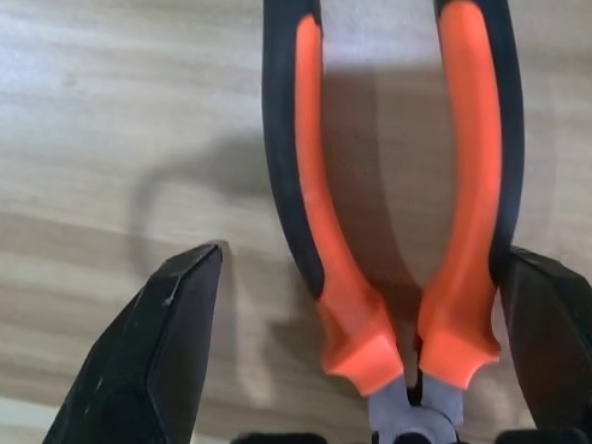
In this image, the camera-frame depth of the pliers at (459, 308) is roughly 11.1 centimetres.
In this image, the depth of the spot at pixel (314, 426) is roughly 13.7 centimetres.
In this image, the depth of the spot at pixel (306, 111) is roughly 11.0 centimetres.
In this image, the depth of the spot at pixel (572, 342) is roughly 8.3 centimetres.
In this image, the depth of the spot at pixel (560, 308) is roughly 8.9 centimetres.
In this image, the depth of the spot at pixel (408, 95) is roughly 12.4 centimetres.
